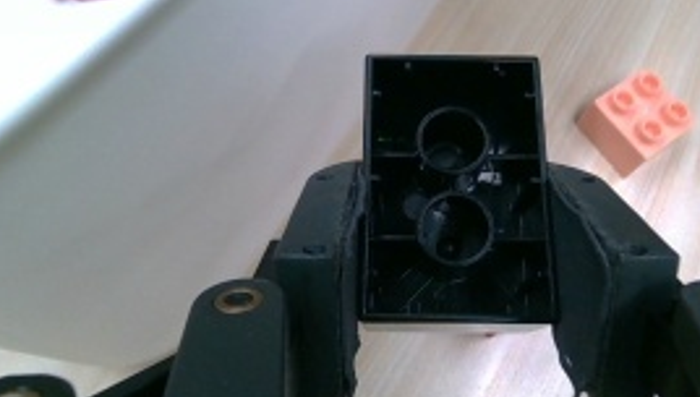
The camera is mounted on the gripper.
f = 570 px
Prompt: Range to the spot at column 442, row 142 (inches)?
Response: Relative to the camera, the spot at column 442, row 142 sits at a depth of 4.0 inches.

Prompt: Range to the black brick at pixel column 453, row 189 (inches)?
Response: Relative to the camera, the black brick at pixel column 453, row 189 sits at a depth of 3.7 inches.

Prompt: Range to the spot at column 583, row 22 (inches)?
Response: Relative to the camera, the spot at column 583, row 22 sits at a depth of 10.3 inches.

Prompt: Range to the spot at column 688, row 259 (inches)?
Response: Relative to the camera, the spot at column 688, row 259 sits at a depth of 8.5 inches.

